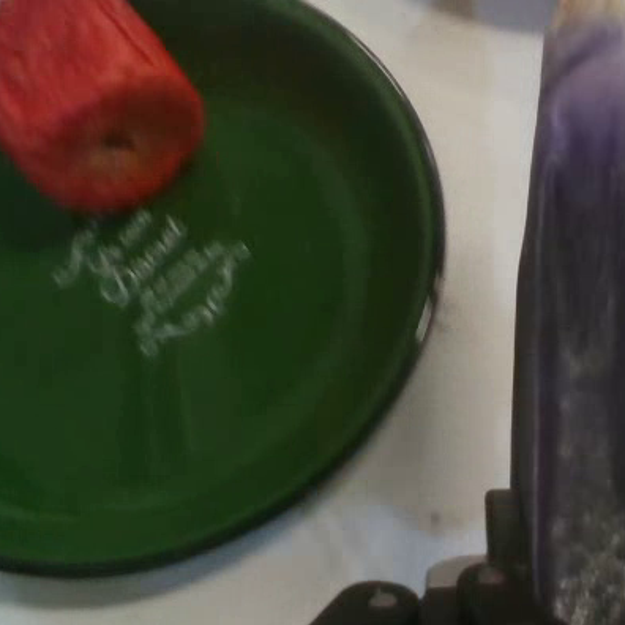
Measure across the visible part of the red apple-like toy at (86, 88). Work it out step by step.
Physical span ≈ 6.3 cm
Endpoints: (4, 151), (156, 36)
Span in the image = √((156 - 4)² + (151 - 36)²) = 191 px
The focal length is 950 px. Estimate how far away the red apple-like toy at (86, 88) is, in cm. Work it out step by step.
Depth = focal length · physical span / span in the image = 950 · 6.3 / 191 = 31.3 cm
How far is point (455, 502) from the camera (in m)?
0.33
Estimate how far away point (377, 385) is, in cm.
31.2
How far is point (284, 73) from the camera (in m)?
0.36
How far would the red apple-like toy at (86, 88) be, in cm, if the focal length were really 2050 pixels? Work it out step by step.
Depth = focal length · physical span / span in the image = 2050 · 6.3 / 191 = 67.6 cm
